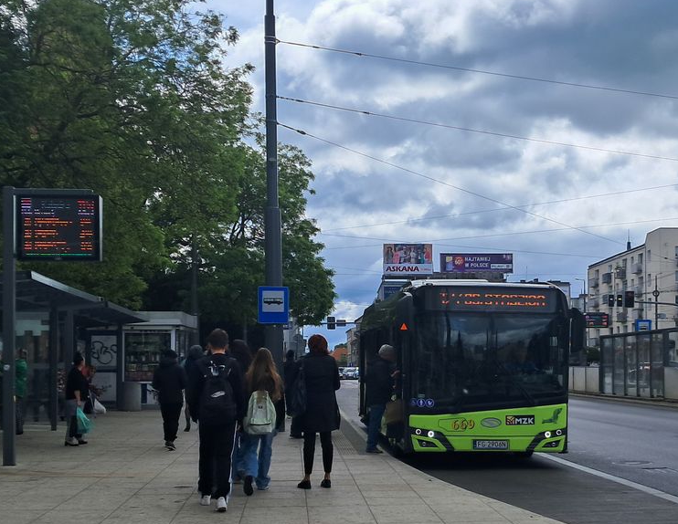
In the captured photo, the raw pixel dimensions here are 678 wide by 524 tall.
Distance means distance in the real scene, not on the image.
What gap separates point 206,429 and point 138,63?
17069 millimetres

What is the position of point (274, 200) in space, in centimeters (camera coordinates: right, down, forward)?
(-122, -117, 2098)

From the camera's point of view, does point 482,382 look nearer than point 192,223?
Yes

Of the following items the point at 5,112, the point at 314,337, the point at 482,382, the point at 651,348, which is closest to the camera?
the point at 314,337

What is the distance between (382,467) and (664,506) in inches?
178

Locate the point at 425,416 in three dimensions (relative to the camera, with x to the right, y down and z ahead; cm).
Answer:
(126, 226, 1587)

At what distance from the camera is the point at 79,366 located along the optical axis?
19745 millimetres

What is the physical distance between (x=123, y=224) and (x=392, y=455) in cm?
1283

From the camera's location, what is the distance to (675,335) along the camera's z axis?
162ft

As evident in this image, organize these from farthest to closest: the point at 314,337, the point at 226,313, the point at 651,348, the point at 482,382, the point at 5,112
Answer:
the point at 226,313 → the point at 651,348 → the point at 5,112 → the point at 482,382 → the point at 314,337

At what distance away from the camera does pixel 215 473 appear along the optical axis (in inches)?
415

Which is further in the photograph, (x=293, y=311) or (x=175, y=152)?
(x=293, y=311)

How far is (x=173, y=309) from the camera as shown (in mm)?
57805

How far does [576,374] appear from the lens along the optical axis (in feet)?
190

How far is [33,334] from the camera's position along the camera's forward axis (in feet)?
71.7

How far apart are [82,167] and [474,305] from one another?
12802 millimetres

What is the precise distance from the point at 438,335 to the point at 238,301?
1580 inches

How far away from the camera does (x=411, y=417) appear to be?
52.2ft

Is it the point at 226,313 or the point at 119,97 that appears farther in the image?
the point at 226,313

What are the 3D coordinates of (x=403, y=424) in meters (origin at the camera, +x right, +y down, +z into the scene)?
(0.96, 2.43, 16.23)

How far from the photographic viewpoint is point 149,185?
88.6ft

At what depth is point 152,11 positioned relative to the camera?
26842 mm

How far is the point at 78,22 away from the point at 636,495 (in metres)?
16.9
